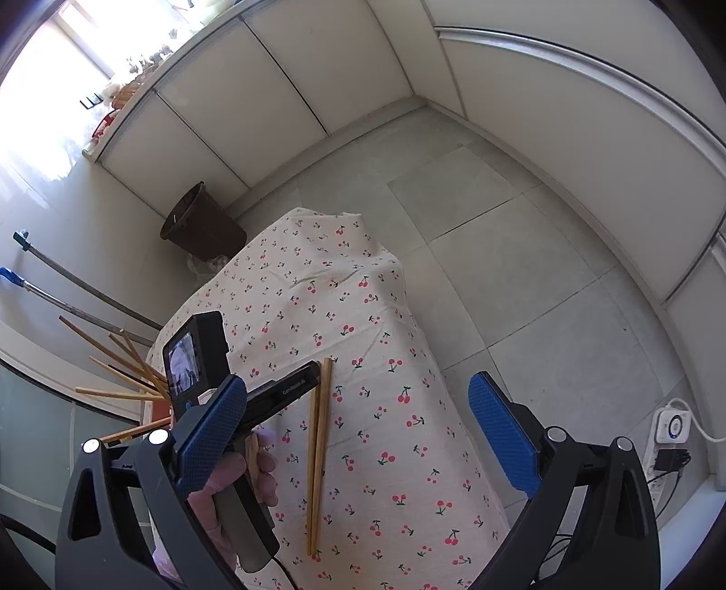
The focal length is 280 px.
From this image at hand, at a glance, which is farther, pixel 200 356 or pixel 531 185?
pixel 531 185

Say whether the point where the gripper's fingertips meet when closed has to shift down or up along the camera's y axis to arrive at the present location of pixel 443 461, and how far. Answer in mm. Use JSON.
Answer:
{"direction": "down", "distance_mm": 110}

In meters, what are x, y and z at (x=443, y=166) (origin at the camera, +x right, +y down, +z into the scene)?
(0.261, -0.405, 0.758)

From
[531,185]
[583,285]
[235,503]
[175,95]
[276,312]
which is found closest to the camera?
[235,503]

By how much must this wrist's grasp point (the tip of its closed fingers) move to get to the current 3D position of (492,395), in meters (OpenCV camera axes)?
(0.047, -0.002, -0.041)

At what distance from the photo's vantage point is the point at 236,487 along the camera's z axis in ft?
0.531

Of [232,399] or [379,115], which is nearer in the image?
[232,399]

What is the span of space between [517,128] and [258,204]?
106.8cm

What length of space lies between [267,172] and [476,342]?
102.9 centimetres

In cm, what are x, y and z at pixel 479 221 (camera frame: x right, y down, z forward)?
(29.6, -19.1, 61.7)

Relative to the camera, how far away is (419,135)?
2.913ft

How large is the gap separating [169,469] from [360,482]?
23.4 cm

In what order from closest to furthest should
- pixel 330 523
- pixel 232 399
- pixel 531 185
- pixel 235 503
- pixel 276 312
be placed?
1. pixel 232 399
2. pixel 235 503
3. pixel 330 523
4. pixel 276 312
5. pixel 531 185

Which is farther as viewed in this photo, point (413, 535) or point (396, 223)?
point (396, 223)

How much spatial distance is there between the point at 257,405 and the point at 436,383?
18.3 cm

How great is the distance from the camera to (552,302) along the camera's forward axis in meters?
0.456

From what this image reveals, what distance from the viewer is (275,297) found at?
39.8cm

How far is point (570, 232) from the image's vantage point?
0.490 m

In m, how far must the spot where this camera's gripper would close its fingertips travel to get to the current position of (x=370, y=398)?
0.162

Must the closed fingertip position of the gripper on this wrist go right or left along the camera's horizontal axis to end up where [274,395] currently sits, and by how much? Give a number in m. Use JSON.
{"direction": "left", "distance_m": 0.066}

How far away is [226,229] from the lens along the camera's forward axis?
0.957m

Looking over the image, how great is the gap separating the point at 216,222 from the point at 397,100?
868mm

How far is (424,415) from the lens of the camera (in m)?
0.244

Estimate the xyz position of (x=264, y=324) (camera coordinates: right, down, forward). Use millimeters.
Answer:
(-133, 36, 382)

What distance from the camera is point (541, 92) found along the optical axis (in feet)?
1.054

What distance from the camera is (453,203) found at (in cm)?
67.8

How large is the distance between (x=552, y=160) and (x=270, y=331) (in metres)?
0.639
